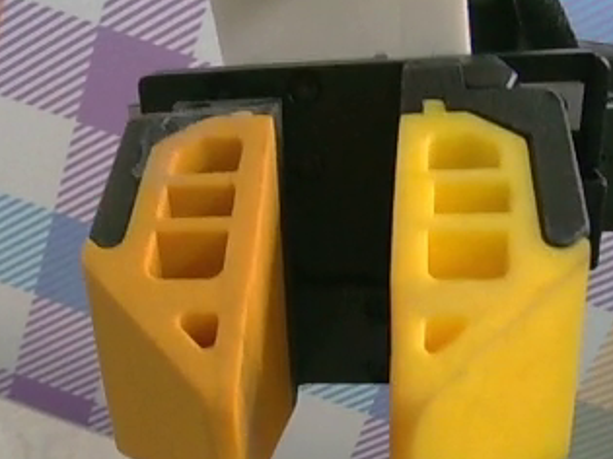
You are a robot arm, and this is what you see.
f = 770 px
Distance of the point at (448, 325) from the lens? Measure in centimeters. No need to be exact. 9 cm.
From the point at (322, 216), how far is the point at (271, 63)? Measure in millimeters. 31 mm.
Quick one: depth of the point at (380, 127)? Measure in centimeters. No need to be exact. 15 cm.
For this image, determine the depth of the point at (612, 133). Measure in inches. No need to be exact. 9 in.
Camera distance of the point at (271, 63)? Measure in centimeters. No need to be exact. 15 cm.
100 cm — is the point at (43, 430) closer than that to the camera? Yep.
